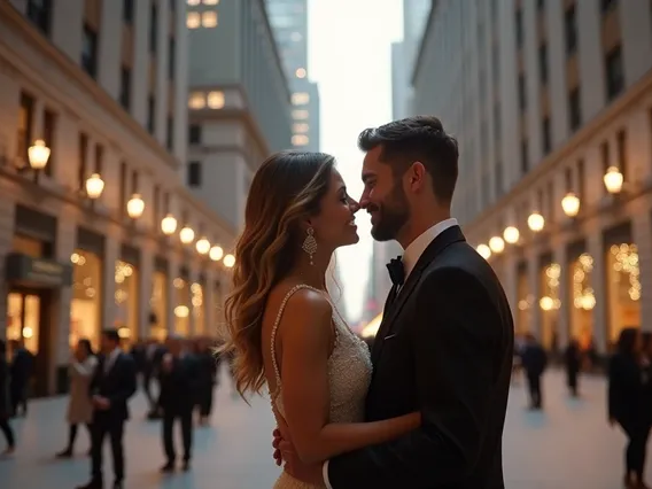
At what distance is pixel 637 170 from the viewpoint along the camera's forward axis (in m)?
23.1

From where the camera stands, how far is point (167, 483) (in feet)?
30.4

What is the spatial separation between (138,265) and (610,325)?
18812 millimetres

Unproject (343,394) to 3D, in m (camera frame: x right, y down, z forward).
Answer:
(0.06, 0.46, 2.17)

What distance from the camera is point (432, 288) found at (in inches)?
74.7

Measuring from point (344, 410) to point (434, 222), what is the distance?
25.6 inches

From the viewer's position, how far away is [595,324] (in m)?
27.2

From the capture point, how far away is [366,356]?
2323 millimetres

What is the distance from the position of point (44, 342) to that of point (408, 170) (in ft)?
68.8

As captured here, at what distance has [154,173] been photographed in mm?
31634

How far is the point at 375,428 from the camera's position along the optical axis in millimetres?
1962

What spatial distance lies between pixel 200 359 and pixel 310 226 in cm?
1116

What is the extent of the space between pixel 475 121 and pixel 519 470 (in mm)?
44019

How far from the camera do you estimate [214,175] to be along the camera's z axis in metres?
54.1

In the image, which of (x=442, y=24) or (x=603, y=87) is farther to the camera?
(x=442, y=24)

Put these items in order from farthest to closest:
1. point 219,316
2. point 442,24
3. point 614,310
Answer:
1. point 442,24
2. point 614,310
3. point 219,316

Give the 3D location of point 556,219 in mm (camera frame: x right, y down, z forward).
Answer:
(10524, -1128, 31859)

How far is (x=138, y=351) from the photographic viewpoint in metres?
22.0

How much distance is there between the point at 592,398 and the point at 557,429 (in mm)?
6540

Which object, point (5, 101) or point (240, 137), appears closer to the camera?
point (5, 101)

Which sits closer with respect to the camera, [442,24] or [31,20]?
[31,20]

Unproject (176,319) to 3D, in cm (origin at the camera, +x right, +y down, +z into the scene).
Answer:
(-788, 396, 3722)

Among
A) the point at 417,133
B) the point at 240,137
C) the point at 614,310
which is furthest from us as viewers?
the point at 240,137
